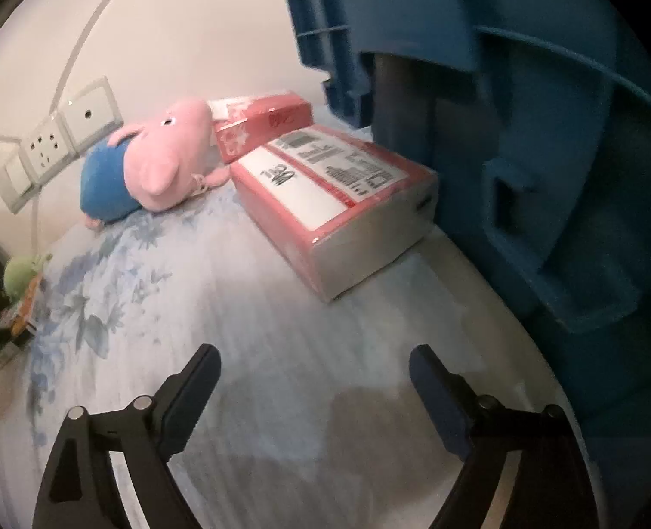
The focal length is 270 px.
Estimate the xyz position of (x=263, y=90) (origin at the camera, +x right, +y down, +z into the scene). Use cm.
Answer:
(-9.2, -26.8, 33.7)

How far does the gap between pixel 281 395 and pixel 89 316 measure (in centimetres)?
18.5

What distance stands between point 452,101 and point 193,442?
20.7cm

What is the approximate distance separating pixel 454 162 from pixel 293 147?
0.332ft

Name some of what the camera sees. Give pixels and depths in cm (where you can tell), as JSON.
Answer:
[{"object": "pig plush", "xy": [157, 169], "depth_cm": 18.4}, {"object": "pink tissue pack", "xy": [334, 203], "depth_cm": 12.0}, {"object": "blue crate", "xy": [536, 152]}]

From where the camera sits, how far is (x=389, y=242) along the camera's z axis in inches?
5.60

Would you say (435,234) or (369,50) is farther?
(435,234)

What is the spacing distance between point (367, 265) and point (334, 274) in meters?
0.02

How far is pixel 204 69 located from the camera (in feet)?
0.89

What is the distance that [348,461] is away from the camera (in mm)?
93

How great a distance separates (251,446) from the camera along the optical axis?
0.10 meters

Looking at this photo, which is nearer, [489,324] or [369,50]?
[369,50]

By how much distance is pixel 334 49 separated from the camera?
9.8cm

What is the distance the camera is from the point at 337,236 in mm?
114

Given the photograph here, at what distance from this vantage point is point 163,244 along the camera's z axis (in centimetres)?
19.9

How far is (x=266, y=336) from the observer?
138 millimetres

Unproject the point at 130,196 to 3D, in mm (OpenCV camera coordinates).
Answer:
(-202, -74, 215)

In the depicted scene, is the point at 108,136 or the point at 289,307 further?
the point at 108,136
